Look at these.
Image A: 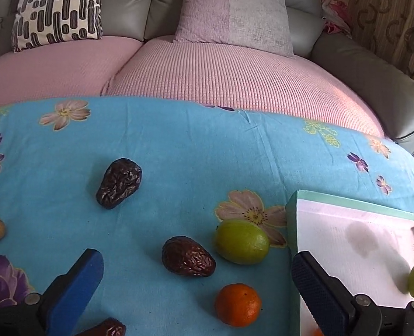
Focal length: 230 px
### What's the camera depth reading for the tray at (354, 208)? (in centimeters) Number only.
23.0

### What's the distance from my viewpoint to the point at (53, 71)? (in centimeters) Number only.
43.2

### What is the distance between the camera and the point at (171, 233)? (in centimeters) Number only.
20.3

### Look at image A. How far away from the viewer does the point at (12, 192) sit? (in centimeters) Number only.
19.2

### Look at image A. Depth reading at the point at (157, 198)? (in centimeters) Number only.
22.8

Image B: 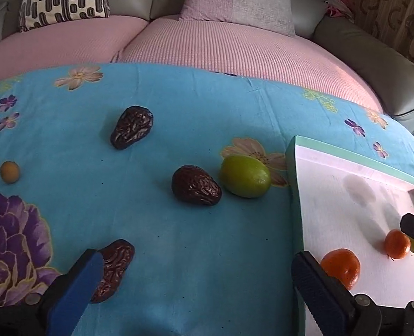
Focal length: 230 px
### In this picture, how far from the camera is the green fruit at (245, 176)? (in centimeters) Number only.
20.1

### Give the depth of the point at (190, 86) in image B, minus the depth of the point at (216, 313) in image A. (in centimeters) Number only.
17.7

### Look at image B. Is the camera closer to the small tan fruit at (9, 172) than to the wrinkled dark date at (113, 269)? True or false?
False

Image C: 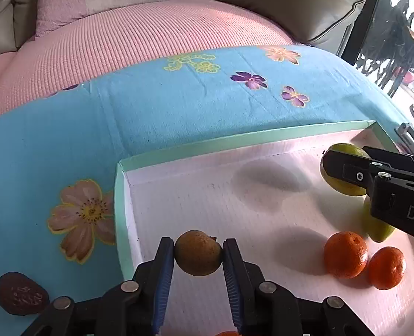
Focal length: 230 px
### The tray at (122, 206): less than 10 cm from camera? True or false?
False

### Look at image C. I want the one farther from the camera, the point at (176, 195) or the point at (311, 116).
point at (311, 116)

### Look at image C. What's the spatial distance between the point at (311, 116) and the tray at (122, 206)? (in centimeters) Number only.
23.7

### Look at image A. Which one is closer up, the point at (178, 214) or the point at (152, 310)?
point at (152, 310)

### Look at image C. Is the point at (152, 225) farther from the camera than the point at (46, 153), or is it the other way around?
point at (46, 153)

